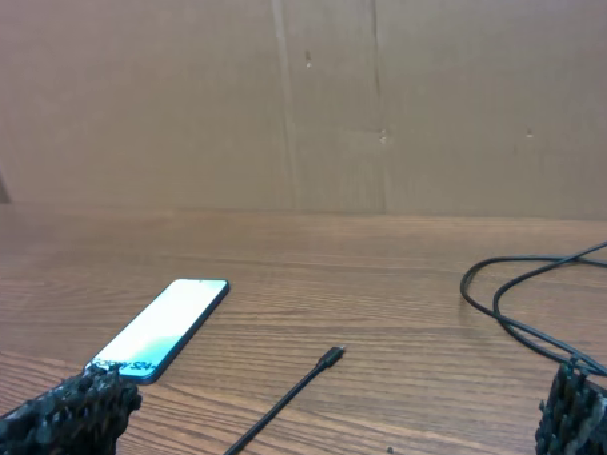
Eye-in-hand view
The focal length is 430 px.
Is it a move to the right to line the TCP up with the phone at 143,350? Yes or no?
no
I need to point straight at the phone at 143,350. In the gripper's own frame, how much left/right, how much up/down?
left 7.3 inches, then down 7.7 inches
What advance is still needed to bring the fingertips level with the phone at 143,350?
9.8 inches
